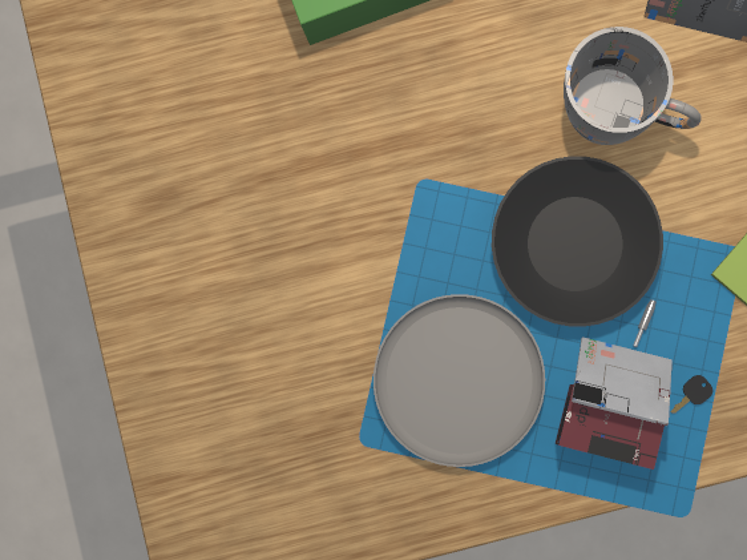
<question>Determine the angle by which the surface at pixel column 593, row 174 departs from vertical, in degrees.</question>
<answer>54</answer>
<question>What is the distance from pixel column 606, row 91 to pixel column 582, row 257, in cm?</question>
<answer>16.2</answer>
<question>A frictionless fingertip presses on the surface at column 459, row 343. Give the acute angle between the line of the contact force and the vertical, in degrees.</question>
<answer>0</answer>
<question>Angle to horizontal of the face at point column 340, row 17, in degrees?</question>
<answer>90</answer>
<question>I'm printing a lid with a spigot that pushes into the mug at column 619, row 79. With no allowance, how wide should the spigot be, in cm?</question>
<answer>8.7</answer>
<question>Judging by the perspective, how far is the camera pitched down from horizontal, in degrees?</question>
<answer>82</answer>
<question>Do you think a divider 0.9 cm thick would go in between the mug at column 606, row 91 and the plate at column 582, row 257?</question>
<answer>Yes.</answer>
